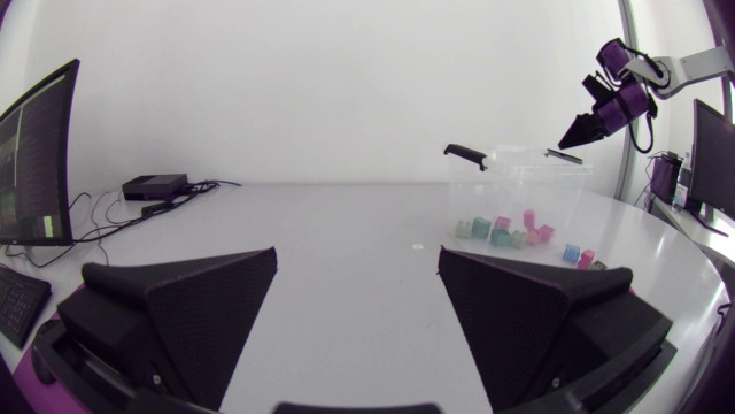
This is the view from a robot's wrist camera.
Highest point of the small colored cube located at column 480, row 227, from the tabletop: 2.3in
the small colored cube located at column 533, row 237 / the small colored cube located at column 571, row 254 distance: 3.8in
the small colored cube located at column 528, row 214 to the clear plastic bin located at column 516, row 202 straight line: 1.7in
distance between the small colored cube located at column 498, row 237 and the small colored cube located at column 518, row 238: 1.5in
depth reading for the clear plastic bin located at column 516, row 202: 13.6in
